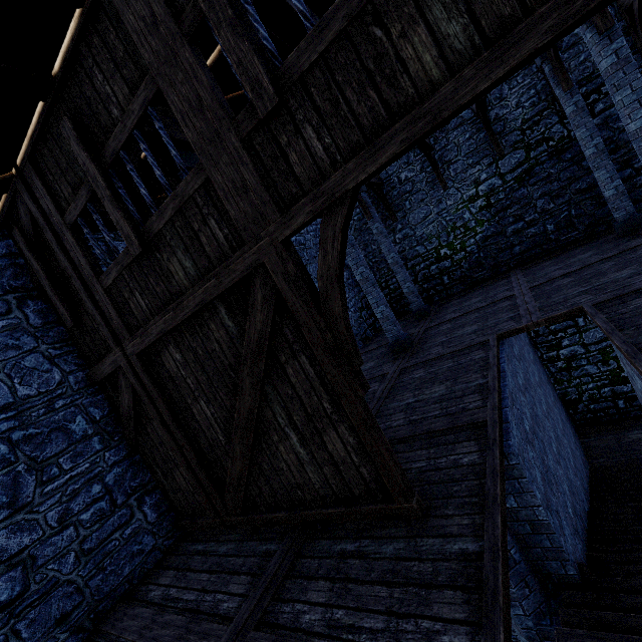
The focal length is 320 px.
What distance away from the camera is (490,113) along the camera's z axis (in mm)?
11281

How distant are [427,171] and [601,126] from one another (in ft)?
17.3

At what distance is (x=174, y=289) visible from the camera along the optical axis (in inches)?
146

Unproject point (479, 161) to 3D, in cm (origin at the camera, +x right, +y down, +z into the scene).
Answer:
(585, -589, 1182)

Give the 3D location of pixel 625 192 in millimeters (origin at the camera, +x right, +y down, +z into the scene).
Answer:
(8025, -3398, 8461)

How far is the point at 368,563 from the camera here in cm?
302

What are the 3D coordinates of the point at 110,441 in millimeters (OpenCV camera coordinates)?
(-3396, 1953, 5188)

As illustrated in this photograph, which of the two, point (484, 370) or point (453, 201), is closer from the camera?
point (484, 370)

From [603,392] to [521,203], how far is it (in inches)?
309

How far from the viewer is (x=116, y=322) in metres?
4.40

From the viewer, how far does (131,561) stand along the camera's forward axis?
15.8 feet

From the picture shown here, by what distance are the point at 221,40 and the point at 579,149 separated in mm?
12460

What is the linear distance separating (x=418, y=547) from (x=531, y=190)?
1250 centimetres

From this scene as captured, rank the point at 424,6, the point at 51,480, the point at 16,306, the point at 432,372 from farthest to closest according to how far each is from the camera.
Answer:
the point at 432,372, the point at 16,306, the point at 51,480, the point at 424,6

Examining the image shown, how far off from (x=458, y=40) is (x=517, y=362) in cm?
657

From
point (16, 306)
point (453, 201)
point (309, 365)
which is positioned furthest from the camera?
point (453, 201)

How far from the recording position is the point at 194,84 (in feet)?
9.09

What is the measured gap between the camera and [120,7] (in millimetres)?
2873

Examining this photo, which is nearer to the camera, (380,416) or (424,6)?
(424,6)

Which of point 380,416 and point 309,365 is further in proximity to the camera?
point 380,416

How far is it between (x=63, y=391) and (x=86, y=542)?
85.8 inches

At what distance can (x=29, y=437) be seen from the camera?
4.48 m

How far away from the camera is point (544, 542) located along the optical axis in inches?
148
